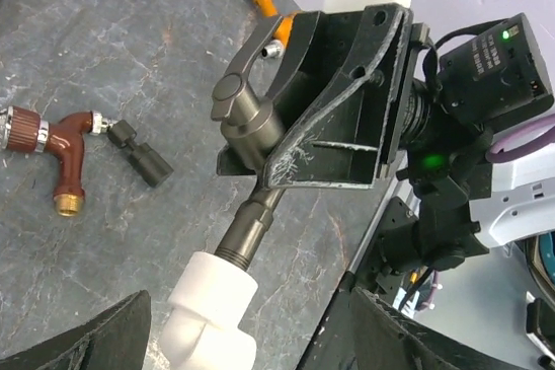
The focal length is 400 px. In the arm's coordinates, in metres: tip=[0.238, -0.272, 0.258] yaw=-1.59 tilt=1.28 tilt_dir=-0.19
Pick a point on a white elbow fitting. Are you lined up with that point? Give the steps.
White elbow fitting: pixel (214, 328)
Spot straight below the gripper: (204, 312)
Gap right in the image ≈ 0.006 m
Gap up in the image ≈ -0.007 m
Image right, in the arm's axes = (cos(yaw), sin(yaw)) = (cos(-1.59), sin(-1.59)) = (-0.019, -1.000)
Image up, in the arm's axes = (-sin(yaw), cos(yaw)) = (1.000, -0.019)
Move = gap right × image right + gap up × image up = 0.006 × (-0.019, -1.000) + (-0.007) × (1.000, -0.019) = (-0.007, -0.006) m
Goal = tip + move = (0.238, -0.272) + (-0.007, -0.006) = (0.231, -0.278) m
Distance to move = √((-0.007)² + (-0.006)²) = 0.009 m
Lined up (within 0.02 m)? 0.009 < 0.02, so yes
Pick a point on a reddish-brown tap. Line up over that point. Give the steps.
Reddish-brown tap: pixel (62, 153)
Spot straight below the gripper: (204, 312)
Gap right in the image ≈ -0.069 m
Gap up in the image ≈ 0.166 m
Image right, in the arm's axes = (cos(yaw), sin(yaw)) = (cos(-1.59), sin(-1.59)) = (-0.019, -1.000)
Image up, in the arm's axes = (-sin(yaw), cos(yaw)) = (1.000, -0.019)
Move = gap right × image right + gap up × image up = -0.069 × (-0.019, -1.000) + 0.166 × (1.000, -0.019) = (0.167, 0.066) m
Goal = tip + move = (0.238, -0.272) + (0.167, 0.066) = (0.405, -0.206) m
Distance to move = √(0.167² + 0.066²) = 0.180 m
Lined up already (within 0.02 m)? 0.180 ≥ 0.02, so no
